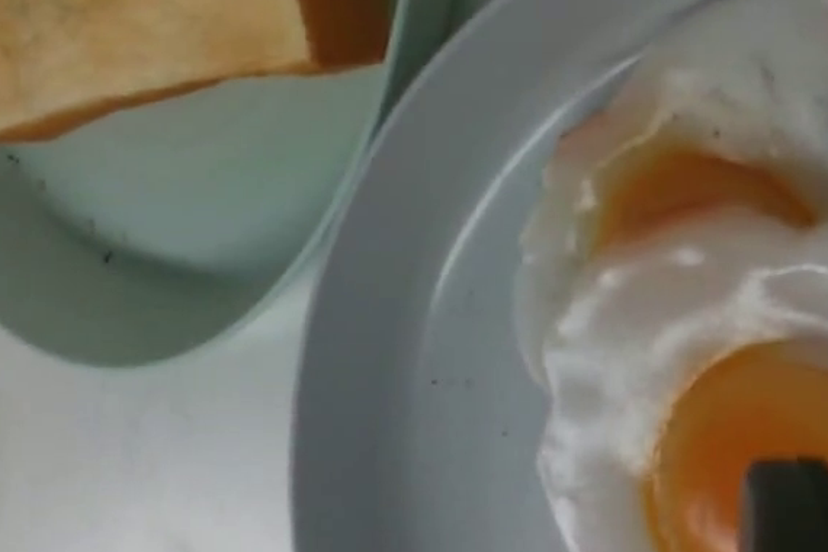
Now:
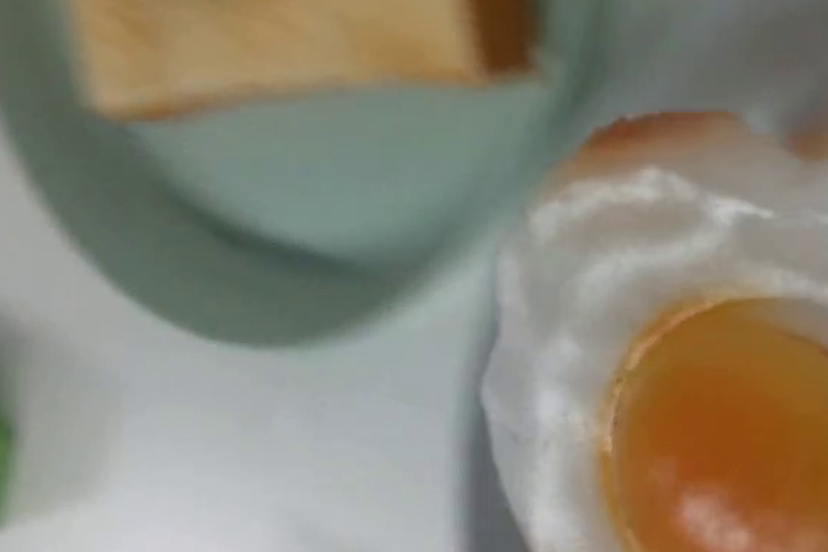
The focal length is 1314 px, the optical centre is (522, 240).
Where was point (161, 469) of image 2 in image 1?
[49, 496]
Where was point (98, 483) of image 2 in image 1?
out of view
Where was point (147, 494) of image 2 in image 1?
[36, 522]
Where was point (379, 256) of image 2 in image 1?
[242, 265]
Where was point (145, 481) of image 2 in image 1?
[35, 508]
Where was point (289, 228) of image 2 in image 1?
[160, 242]
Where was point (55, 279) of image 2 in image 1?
out of view
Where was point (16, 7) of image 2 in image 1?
out of view
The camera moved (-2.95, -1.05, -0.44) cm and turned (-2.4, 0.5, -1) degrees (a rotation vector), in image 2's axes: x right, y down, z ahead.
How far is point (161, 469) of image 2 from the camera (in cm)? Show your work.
Same point in image 1: (49, 496)
Lens distortion: small
Without the rotation = (49, 496) rotated by (2.4, -0.5, 1) degrees = (36, 432)
Parallax in x = 36 − 161 = -125 px
Pixels from centre = 36 − 522 = -486 px
Depth = (focal length × move right − pixels from centre × move ahead) ÷ parallax = (1314 × (-2.95) − (-486) × (-0.44)) ÷ (-125) = (-3876.3 − 213.84) ÷ (-125) = -4090.14 ÷ (-125) = 32.7 cm
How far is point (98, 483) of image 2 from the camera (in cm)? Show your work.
Same point in image 1: out of view, so can't triangulate
Estimated depth ≈ 34.6 cm
